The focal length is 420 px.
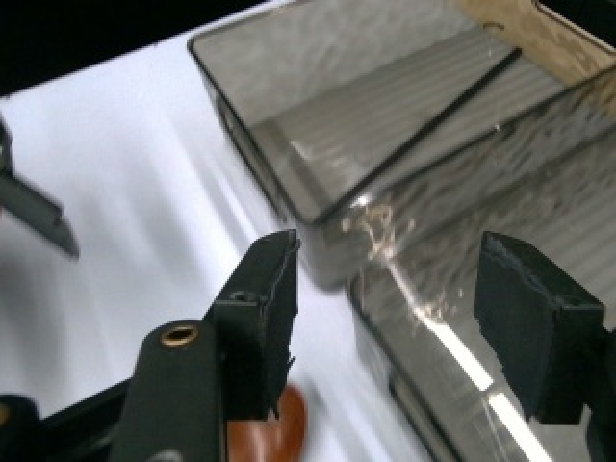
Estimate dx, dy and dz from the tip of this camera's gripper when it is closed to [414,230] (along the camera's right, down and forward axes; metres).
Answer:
(0.036, -0.007, 0.101)

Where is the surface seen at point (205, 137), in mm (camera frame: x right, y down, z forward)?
(-76, -70, 322)

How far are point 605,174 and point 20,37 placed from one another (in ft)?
1.826

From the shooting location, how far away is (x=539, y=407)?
0.071 m

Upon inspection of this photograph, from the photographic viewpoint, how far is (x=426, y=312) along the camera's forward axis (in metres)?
0.223

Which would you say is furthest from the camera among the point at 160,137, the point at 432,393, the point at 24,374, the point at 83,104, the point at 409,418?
the point at 83,104

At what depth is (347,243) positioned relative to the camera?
0.191 metres

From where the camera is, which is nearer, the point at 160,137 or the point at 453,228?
the point at 453,228

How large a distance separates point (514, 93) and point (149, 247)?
28.3 cm

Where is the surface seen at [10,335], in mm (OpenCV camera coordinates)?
(-170, 60, 255)

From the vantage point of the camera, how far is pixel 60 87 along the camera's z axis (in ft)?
1.248

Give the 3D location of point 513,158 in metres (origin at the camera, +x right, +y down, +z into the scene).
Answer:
(0.110, -0.039, 0.215)

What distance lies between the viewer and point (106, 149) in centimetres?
33.0

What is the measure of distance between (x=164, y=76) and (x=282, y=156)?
0.489 feet

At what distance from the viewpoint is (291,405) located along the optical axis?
0.193 meters

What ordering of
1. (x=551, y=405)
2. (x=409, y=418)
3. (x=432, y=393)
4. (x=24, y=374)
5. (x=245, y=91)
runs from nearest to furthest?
1. (x=551, y=405)
2. (x=409, y=418)
3. (x=432, y=393)
4. (x=24, y=374)
5. (x=245, y=91)

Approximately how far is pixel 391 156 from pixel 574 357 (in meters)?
0.232

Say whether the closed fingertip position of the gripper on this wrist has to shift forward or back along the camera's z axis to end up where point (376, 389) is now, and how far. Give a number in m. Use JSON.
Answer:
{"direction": "forward", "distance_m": 0.096}

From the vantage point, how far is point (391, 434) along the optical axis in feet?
0.639

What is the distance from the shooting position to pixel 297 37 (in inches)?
11.21

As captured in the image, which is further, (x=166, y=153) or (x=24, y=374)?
(x=166, y=153)

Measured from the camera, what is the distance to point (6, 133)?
0.675 feet

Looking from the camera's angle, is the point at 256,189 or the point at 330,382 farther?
the point at 256,189

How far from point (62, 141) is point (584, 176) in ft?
1.204

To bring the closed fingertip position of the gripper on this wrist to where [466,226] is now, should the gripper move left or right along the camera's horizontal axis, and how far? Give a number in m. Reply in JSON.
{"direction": "right", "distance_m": 0.053}

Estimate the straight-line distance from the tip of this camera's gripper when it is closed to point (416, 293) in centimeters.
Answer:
12.4

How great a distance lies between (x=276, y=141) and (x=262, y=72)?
0.158 ft
